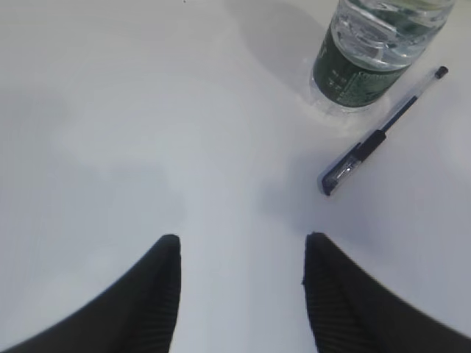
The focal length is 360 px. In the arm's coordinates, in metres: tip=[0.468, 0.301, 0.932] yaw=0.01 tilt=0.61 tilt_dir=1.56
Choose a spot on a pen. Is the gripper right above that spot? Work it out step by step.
Pen: pixel (360, 152)
Going straight down, the gripper lands at: (235, 255)
Offset right in the picture ~ 0.100 m
Offset up in the picture ~ 0.082 m
Picture right, in the arm's axes = (cos(yaw), sin(yaw)) = (cos(0.01), sin(0.01)) = (1.000, 0.010)
Picture up, in the arm's axes = (-sin(yaw), cos(yaw)) = (-0.010, 1.000)
Move = offset right * picture right + offset up * picture up = 0.100 * (1.000, 0.010) + 0.082 * (-0.010, 1.000) = (0.099, 0.083) m
Target = tip + move = (0.468, 0.301) + (0.099, 0.083) = (0.567, 0.384) m
Distance to move = sqrt(0.099**2 + 0.083**2) = 0.129 m
Lined up (within 0.02 m)? 0.129 >= 0.02, so no
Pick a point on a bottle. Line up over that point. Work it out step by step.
Bottle: pixel (375, 37)
Going straight down, the gripper lands at: (235, 255)
Offset right in the picture ~ 0.078 m
Offset up in the picture ~ 0.124 m
Picture right, in the arm's axes = (cos(yaw), sin(yaw)) = (cos(0.01), sin(0.01)) = (1.000, 0.010)
Picture up, in the arm's axes = (-sin(yaw), cos(yaw)) = (-0.010, 1.000)
Move = offset right * picture right + offset up * picture up = 0.078 * (1.000, 0.010) + 0.124 * (-0.010, 1.000) = (0.077, 0.125) m
Target = tip + move = (0.468, 0.301) + (0.077, 0.125) = (0.545, 0.426) m
Distance to move = sqrt(0.077**2 + 0.125**2) = 0.147 m
Lined up to begin with (within 0.02 m)? 0.147 >= 0.02, so no
